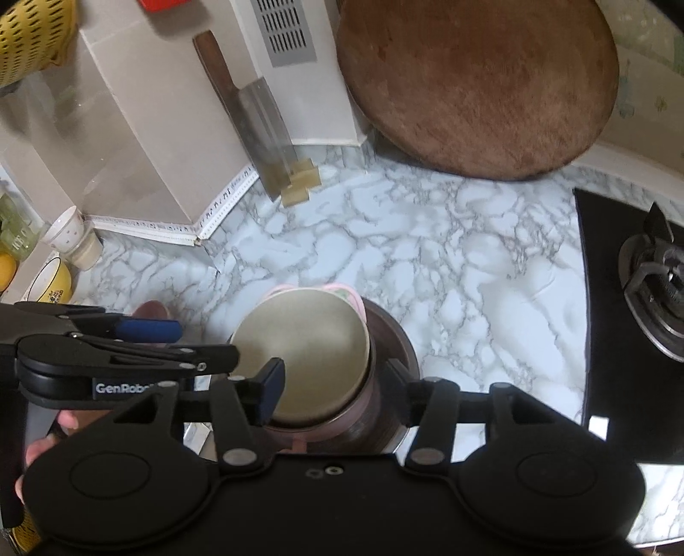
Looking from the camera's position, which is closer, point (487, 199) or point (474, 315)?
point (474, 315)

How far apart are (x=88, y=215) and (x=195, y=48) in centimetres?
51.3

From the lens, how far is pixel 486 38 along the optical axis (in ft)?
0.85

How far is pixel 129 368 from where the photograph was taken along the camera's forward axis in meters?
0.12

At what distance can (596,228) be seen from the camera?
0.35m

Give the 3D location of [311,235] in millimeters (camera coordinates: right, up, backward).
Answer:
(-36, 80, -453)

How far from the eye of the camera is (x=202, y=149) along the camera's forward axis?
0.38m

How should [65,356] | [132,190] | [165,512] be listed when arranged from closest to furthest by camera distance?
[165,512] < [65,356] < [132,190]

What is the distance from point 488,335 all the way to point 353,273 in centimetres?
17.9

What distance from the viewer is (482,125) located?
1.215 feet

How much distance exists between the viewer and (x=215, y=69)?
1.093ft

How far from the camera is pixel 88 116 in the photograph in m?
0.28

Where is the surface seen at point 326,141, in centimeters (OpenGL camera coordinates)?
(-1.6, 25.4, -49.8)

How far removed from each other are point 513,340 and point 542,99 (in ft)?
1.03

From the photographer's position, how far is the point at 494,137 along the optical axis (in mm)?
377

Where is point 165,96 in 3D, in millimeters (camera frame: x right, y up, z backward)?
(-212, 242, -298)

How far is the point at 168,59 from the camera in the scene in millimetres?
277

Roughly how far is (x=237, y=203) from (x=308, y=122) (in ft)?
0.60

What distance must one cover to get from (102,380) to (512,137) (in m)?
0.51

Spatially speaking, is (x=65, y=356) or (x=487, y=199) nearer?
(x=65, y=356)

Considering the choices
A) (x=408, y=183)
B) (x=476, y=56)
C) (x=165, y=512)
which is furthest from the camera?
(x=408, y=183)

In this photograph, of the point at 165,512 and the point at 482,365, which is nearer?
the point at 165,512

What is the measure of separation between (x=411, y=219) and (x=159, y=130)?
1.172 feet
